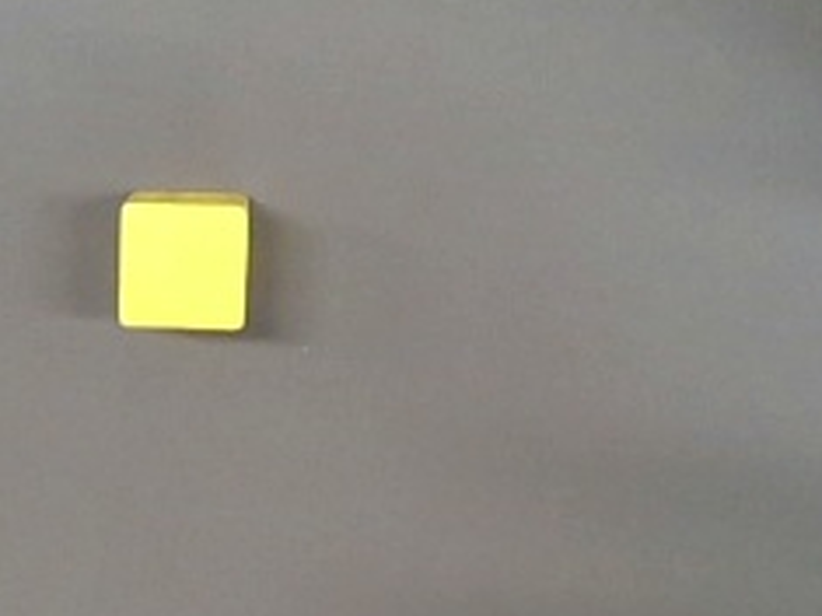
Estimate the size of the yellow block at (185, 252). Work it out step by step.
Actual span ≈ 5.3 cm
Endpoints: (185, 194), (185, 330)
Span in pixels = 330 - 194 = 136 px
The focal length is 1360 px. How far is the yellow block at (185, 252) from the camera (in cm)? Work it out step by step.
Depth = focal length · actual span / span in pixels = 1360 · 5.3 / 136 = 53.0 cm
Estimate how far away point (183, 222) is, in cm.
52.7
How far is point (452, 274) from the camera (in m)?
0.58
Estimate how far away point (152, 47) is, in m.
0.56
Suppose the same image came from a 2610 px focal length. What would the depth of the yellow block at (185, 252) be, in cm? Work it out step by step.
Depth = focal length · actual span / span in pixels = 2610 · 5.3 / 136 = 101.7 cm
